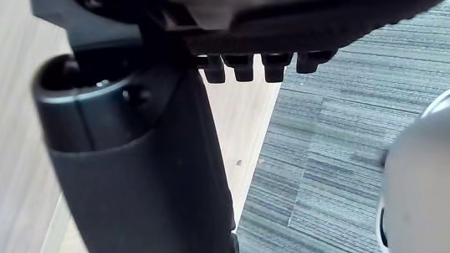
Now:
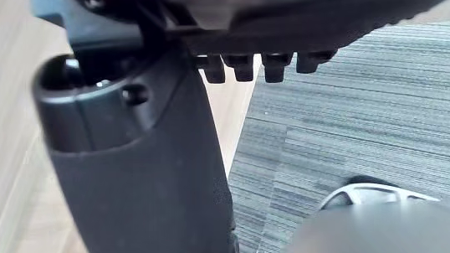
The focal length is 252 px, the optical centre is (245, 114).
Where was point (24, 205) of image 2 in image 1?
hidden
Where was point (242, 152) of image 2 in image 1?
[276, 123]
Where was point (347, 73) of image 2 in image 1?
[391, 40]
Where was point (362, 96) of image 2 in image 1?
[407, 65]
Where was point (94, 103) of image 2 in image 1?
on the gripper
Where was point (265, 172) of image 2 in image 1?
[299, 143]
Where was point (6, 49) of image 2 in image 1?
hidden
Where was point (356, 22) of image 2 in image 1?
on the gripper
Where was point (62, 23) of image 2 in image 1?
on the gripper
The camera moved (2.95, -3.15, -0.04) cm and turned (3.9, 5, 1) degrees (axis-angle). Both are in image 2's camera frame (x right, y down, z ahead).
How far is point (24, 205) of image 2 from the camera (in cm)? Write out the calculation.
Match in image 1: hidden, so can't triangulate
Estimated depth ≈ 22.0 cm
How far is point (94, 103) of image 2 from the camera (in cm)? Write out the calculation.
Match in image 1: it moves with the camera, so can't triangulate
Estimated depth ≈ 4.5 cm
